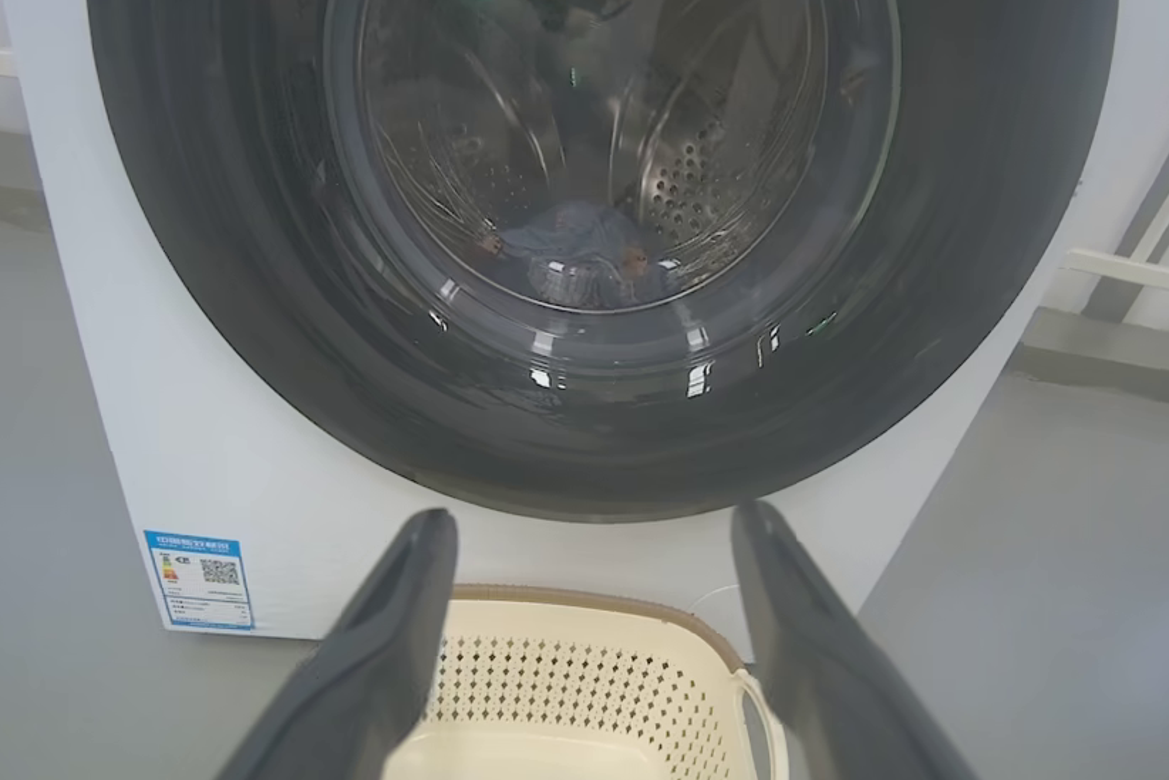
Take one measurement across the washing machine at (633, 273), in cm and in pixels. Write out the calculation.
Real span ≈ 53.5 cm
Edges: (64, 273), (1038, 273)
Span in the image = 1038 − 64 = 974 px
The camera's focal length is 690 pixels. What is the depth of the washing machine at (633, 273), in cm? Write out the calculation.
Distance from the camera = focal length × real span / span in the image = 690 × 53.5 / 974 = 37.9 cm
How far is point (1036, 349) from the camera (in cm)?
139.6
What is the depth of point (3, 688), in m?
0.50
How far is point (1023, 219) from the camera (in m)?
0.35
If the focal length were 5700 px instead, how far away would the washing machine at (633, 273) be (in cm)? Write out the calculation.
Distance from the camera = focal length × real span / span in the image = 5700 × 53.5 / 974 = 313.1 cm
